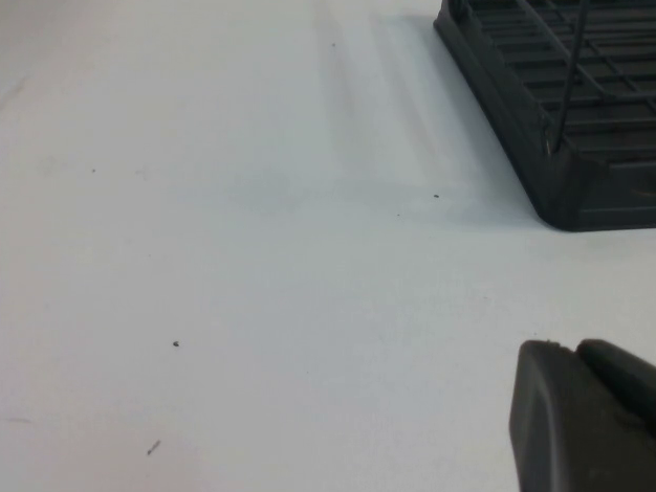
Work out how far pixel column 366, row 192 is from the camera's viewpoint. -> 402 mm
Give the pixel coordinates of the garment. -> can't see any garment
